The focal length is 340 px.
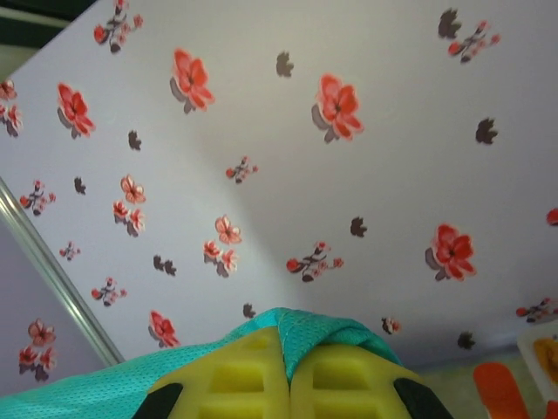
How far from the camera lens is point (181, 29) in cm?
62.2

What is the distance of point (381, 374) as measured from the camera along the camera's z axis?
6.5cm

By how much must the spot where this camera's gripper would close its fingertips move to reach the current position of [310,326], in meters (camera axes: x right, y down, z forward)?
(0.005, -0.008, -0.010)

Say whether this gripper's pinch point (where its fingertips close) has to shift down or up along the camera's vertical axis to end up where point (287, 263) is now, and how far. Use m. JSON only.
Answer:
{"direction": "down", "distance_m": 0.077}

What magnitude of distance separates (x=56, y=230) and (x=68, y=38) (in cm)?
47.1

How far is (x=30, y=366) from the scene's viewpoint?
31.25 inches

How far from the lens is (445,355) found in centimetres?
69.8

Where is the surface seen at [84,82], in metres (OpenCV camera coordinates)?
(-0.417, -0.269, 0.711)

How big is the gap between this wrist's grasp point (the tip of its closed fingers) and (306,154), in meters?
0.568

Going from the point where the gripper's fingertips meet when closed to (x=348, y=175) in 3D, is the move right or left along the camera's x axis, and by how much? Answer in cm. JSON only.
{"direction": "right", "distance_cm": 12.3}

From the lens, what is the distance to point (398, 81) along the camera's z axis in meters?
0.560

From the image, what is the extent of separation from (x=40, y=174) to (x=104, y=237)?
218 mm

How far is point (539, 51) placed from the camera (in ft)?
1.630

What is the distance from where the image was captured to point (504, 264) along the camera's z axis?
61.1 cm

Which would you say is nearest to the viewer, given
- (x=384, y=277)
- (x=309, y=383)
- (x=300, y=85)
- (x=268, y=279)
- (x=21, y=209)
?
(x=309, y=383)

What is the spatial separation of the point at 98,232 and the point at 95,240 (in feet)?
0.094

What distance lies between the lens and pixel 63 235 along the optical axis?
34.45 inches

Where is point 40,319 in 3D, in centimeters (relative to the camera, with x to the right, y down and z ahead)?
(-60.7, 27.7, 84.6)

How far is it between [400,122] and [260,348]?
0.573 metres

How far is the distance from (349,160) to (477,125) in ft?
0.704

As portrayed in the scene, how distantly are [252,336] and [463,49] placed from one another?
1.950 feet

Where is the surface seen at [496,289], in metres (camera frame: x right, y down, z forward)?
(0.402, 0.148, 0.629)

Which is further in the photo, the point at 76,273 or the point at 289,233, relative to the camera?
the point at 76,273

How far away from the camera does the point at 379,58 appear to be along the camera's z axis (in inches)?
21.87

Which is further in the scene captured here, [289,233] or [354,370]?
[289,233]

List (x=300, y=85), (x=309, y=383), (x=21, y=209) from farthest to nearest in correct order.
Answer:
1. (x=21, y=209)
2. (x=300, y=85)
3. (x=309, y=383)

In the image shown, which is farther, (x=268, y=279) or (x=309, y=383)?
(x=268, y=279)
